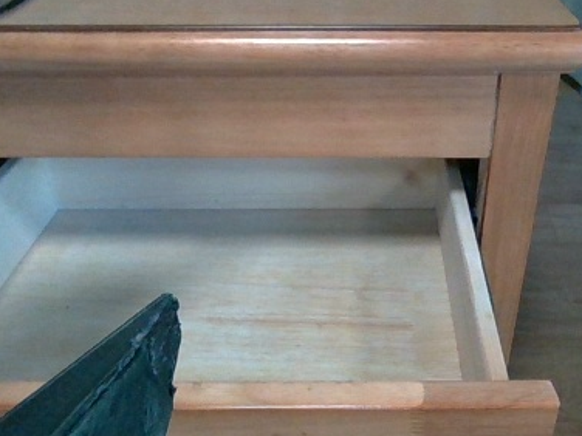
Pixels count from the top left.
Q1. Tool tip moves 6 centimeters along its heading. Still short of the drawer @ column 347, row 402 afterwards?
A1. yes

Q2. What's the left-right and up-down distance between where the gripper is pointing and the drawer in cm?
A2. Move 1.8 centimeters left and 13.9 centimeters down to align with the drawer.

